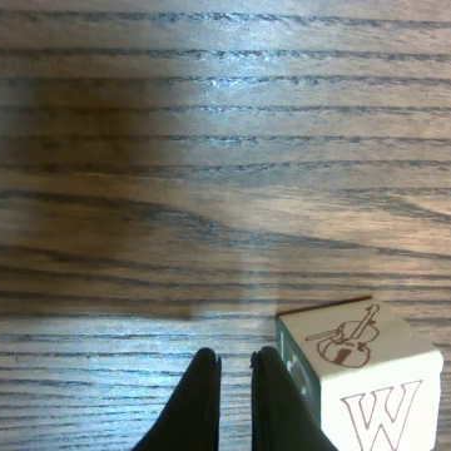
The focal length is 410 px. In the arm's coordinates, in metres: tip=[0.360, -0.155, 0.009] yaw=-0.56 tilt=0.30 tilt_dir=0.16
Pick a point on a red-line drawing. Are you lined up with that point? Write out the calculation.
Red-line drawing: at (345, 351)
Going straight down, the gripper lands at: (214, 334)
Offset right in the picture ≈ 0.026 m
Offset up in the picture ≈ 0.005 m, after correcting for the viewing angle (in raw pixels, the point is below the landing spot)
Picture right, in the arm's axes = (cos(yaw), sin(yaw)) = (cos(-0.56), sin(-0.56)) = (0.847, -0.531)
Picture up, in the arm's axes = (-sin(yaw), cos(yaw)) = (0.531, 0.847)
Move = offset right × picture right + offset up × picture up = 0.026 × (0.847, -0.531) + 0.005 × (0.531, 0.847) = (0.025, -0.010) m
New position = tip + move = (0.360, -0.155) + (0.025, -0.010) = (0.385, -0.165) m
Distance to move = √(0.025² + (-0.010)²) = 0.027 m
Lined up (within 0.02 m)? 0.027 ≥ 0.02, so no
